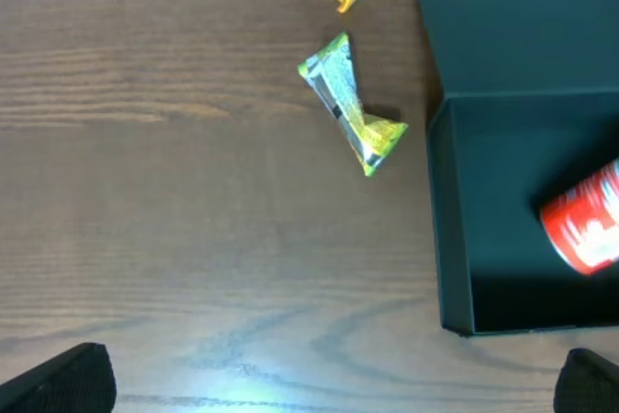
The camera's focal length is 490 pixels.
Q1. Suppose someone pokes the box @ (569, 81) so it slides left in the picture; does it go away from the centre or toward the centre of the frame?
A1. toward the centre

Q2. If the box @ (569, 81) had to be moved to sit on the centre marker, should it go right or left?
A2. left

